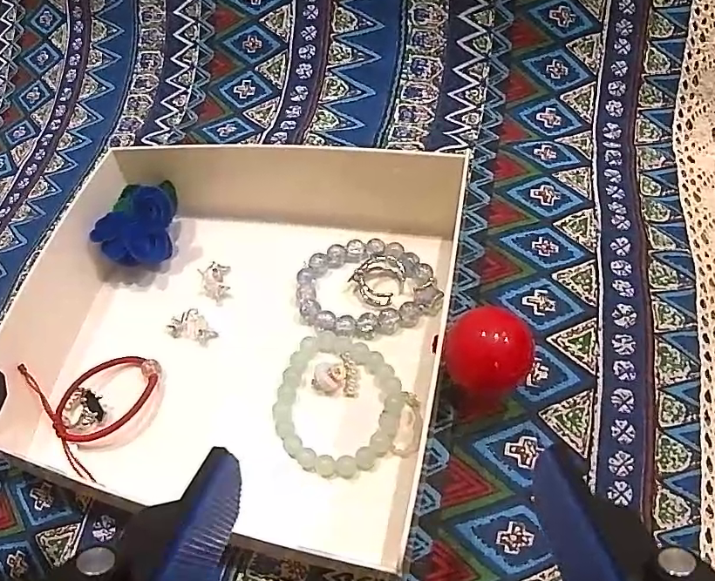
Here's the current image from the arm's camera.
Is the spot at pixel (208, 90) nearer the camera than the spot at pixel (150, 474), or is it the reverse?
the spot at pixel (150, 474)
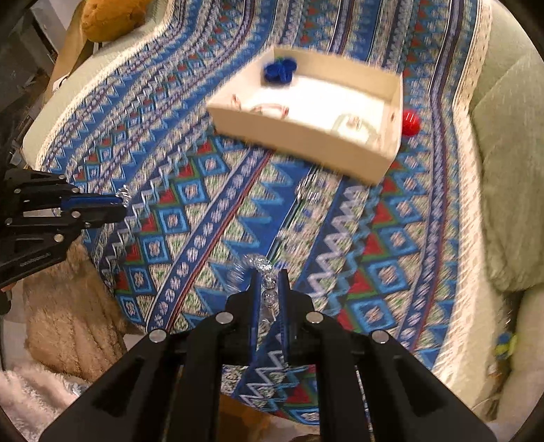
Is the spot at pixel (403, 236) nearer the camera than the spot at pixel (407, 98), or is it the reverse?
the spot at pixel (403, 236)
